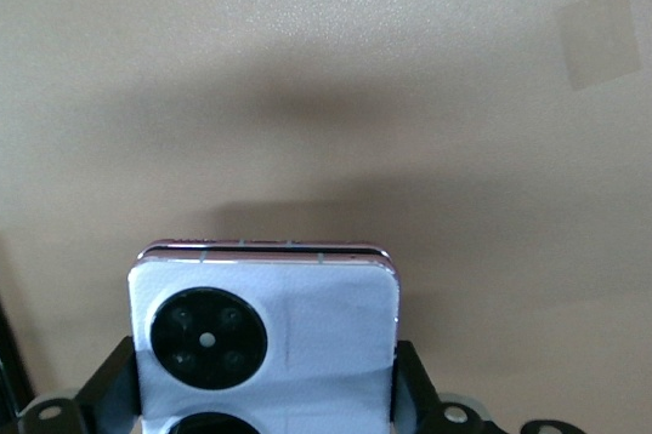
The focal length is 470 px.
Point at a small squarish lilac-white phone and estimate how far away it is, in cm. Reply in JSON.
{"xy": [265, 341], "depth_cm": 12.8}
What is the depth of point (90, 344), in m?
0.21
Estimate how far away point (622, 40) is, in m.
0.16
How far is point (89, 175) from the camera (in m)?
0.19
